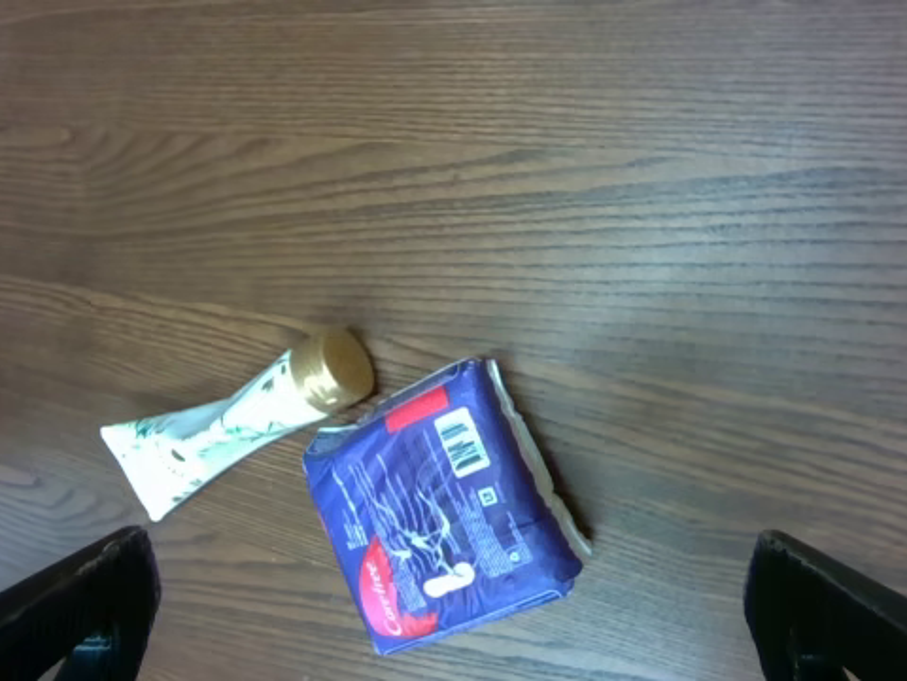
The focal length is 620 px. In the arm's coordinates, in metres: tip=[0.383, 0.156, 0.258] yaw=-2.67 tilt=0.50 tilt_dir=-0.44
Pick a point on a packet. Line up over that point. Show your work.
Packet: at (439, 496)
Going straight down, the gripper lands at: (599, 381)
Error right in the picture ≈ -0.073 m
Error up in the picture ≈ -0.056 m
Picture right, in the arm's axes = (cos(yaw), sin(yaw)) = (cos(-2.67), sin(-2.67)) = (-0.891, -0.454)
Picture up, in the arm's axes = (-sin(yaw), cos(yaw)) = (0.454, -0.891)
Move = error right × picture right + error up × picture up = -0.073 × (-0.891, -0.454) + (-0.056) × (0.454, -0.891) = (0.040, 0.083) m
Goal = tip + move = (0.383, 0.156) + (0.040, 0.083) = (0.423, 0.239) m
Distance to move = √(0.040² + 0.083²) = 0.092 m
Lined up to begin with (within 0.02 m)? 0.092 ≥ 0.02, so no
